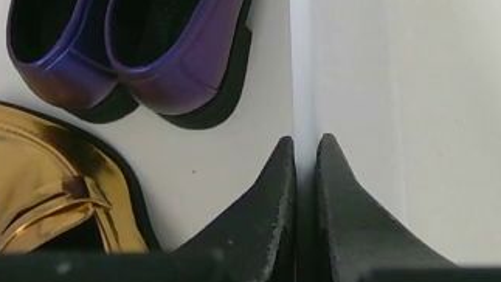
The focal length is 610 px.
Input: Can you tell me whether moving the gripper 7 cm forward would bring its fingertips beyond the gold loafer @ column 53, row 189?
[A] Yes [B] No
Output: B
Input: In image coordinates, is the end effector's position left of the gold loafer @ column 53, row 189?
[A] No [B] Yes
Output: A
